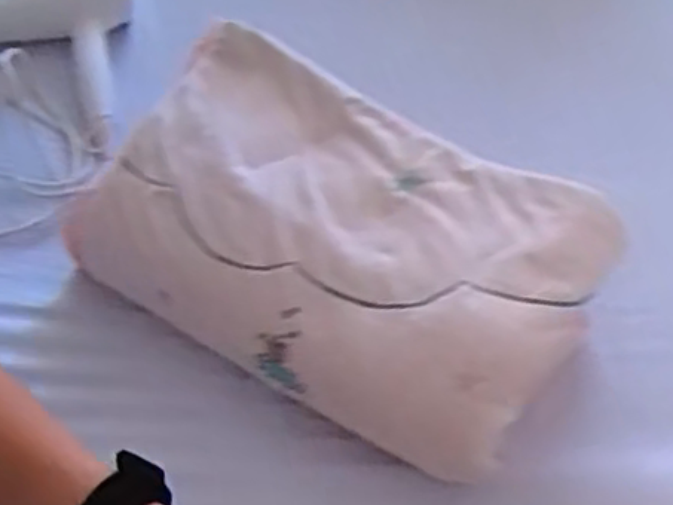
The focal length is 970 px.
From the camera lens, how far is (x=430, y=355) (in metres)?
0.793

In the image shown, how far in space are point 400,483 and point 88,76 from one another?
2.064 feet

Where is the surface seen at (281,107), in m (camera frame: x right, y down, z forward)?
(-0.054, -0.143, 0.957)

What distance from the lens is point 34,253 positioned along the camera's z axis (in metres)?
1.025

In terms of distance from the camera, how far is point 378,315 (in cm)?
82.4

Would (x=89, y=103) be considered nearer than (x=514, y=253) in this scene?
No

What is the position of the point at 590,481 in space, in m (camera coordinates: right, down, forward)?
(0.226, 0.204, 0.861)

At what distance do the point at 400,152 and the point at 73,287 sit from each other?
368mm

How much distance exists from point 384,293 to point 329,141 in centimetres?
17.9

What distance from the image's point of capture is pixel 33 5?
1.207m

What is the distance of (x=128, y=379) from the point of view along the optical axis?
94.3 cm

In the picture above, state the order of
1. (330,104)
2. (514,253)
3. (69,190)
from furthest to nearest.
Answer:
(69,190)
(330,104)
(514,253)

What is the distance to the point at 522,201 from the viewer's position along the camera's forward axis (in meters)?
0.868

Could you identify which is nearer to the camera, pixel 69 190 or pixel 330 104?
pixel 330 104

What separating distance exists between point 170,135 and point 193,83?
0.069 metres

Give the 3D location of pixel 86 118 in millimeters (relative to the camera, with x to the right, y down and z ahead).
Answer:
(-291, -157, 1129)

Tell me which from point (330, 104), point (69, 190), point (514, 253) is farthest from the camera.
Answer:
point (69, 190)

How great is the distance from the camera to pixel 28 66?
1.162 metres

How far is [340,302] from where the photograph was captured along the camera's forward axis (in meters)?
0.837

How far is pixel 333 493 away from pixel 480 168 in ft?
1.068

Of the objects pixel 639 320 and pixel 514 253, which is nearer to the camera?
pixel 514 253

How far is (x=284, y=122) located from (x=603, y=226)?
32.6 cm

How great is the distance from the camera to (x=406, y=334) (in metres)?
0.803
